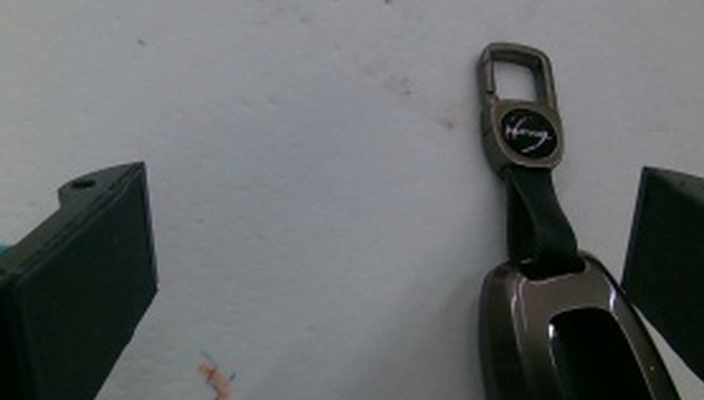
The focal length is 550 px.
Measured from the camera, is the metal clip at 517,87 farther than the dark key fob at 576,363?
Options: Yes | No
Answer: Yes
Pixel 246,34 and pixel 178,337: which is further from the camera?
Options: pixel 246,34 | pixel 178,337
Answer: pixel 246,34
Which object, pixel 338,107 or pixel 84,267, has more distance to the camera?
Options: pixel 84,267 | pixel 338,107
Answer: pixel 338,107
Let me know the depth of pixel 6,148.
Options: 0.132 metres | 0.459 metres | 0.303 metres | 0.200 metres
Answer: 0.132 metres
